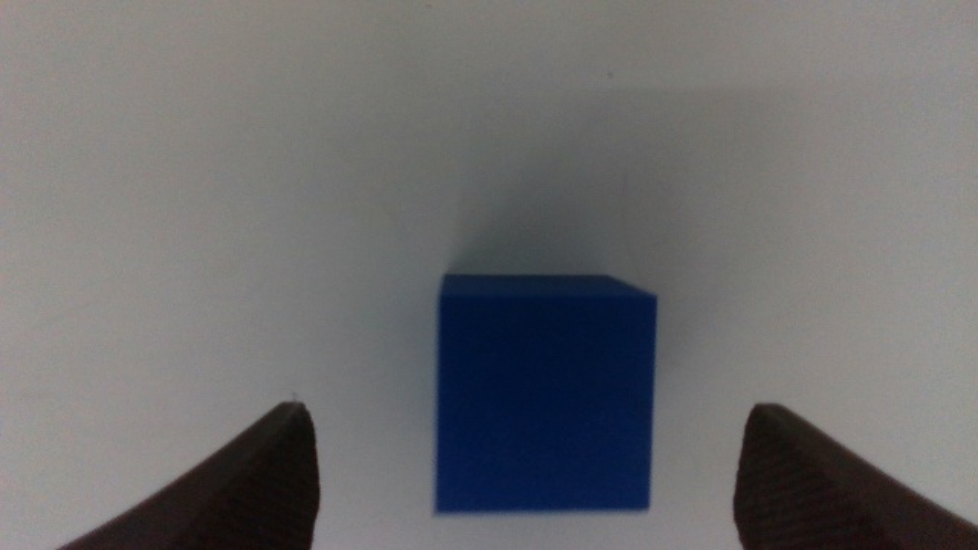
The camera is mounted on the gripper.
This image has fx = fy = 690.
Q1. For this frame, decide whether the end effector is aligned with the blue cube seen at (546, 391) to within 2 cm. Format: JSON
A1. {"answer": true}

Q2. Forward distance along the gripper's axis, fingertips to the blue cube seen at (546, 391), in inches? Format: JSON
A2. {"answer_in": 1.2}

